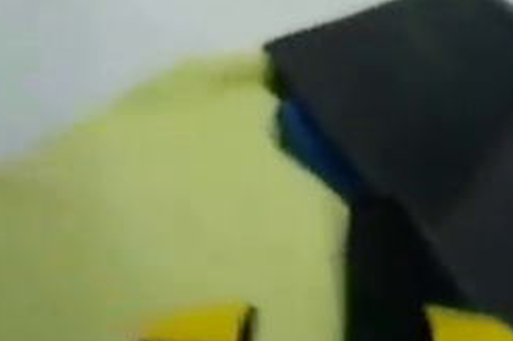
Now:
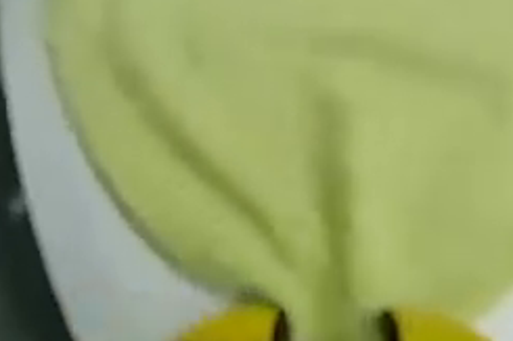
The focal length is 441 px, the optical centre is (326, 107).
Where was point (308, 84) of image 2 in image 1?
out of view
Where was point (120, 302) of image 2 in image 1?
out of view
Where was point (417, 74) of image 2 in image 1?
out of view
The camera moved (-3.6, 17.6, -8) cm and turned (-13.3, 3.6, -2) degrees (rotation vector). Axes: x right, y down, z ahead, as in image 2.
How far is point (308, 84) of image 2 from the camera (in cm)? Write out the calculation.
In image 1: out of view, so can't triangulate
Depth ≈ 16.0 cm
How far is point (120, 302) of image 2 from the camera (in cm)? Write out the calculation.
In image 1: out of view, so can't triangulate
Depth ≈ 11.7 cm
